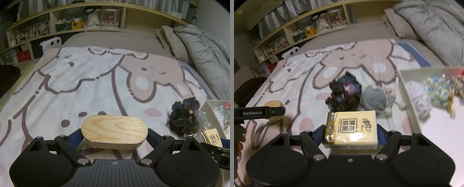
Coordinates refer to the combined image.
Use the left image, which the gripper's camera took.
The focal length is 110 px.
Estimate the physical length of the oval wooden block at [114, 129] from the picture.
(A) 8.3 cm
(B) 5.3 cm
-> A
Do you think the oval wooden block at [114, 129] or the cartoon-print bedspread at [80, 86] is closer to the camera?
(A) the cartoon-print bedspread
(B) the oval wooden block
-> B
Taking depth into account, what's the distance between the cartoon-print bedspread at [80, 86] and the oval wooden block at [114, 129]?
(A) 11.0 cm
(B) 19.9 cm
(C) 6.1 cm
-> B
